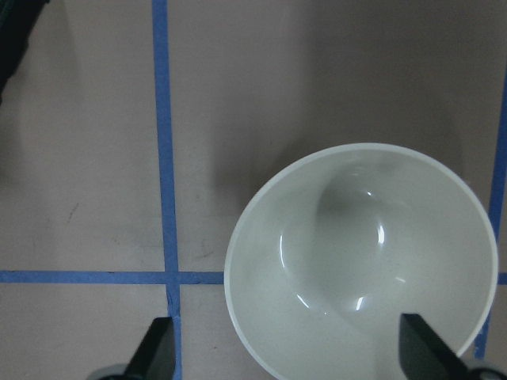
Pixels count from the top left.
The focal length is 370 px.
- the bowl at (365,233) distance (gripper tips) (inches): 5.1
